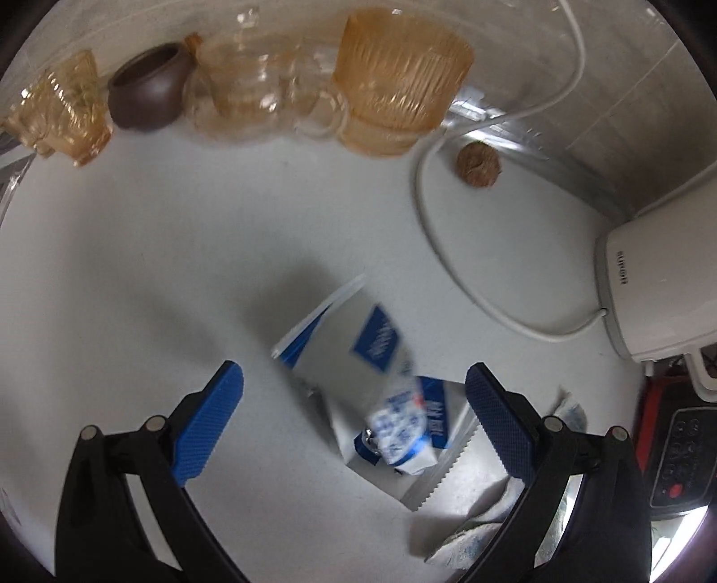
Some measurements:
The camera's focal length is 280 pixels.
How far away does the surface at (384, 137) sit from the point where this was shot? (Unit: centimeters) Return JSON. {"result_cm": 16.0}
What's the range from the camera to the surface at (322, 474)? (Unit: centimeters) Return JSON. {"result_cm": 11.7}
whats closer to the camera the surface at (293, 399) or the surface at (275, 124)
Return JSON. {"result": "surface at (293, 399)"}
Say the depth of the surface at (182, 461). (Unit: centimeters) Return JSON. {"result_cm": 5.6}
what depth is the surface at (558, 152) at
(Unit: centimeters) Return JSON. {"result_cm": 19.3}
what is distance of the surface at (485, 273) to the camera
(Unit: centimeters) Return JSON. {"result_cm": 16.3}
Straight-line distance, the surface at (322, 474) to the surface at (182, 461)? (Unit: centimeters) Return JSON. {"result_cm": 8.2}
